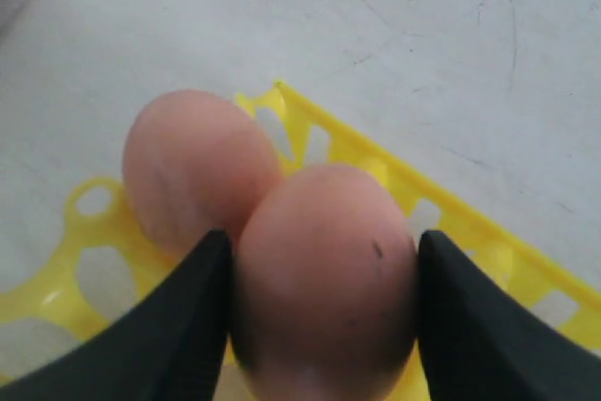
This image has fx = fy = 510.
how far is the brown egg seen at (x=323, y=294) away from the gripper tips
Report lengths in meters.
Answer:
~0.027 meters
